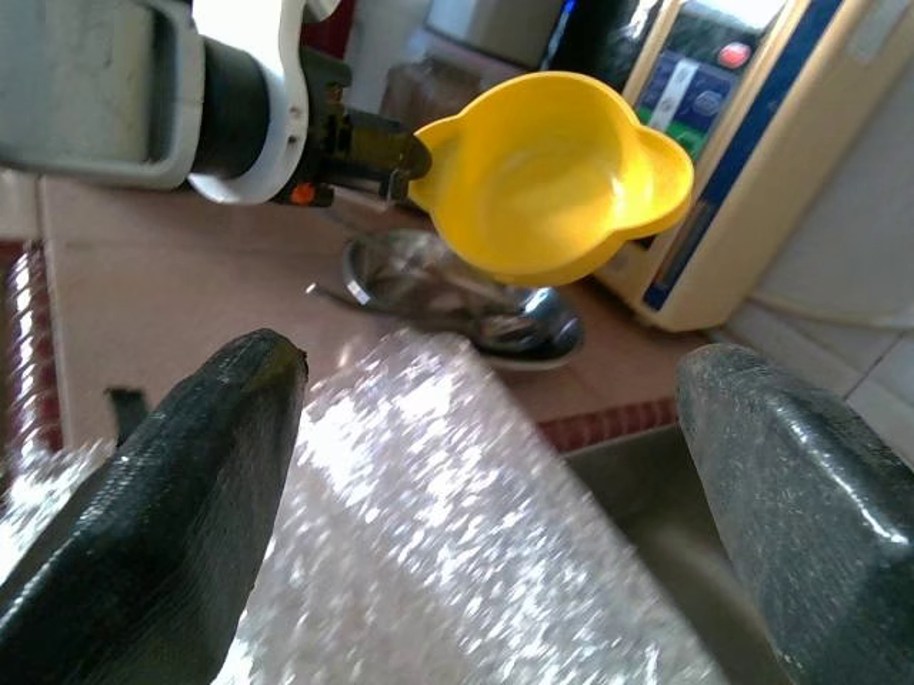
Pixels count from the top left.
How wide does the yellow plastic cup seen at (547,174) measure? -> About 11cm.
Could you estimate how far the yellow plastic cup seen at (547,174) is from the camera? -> About 31cm.
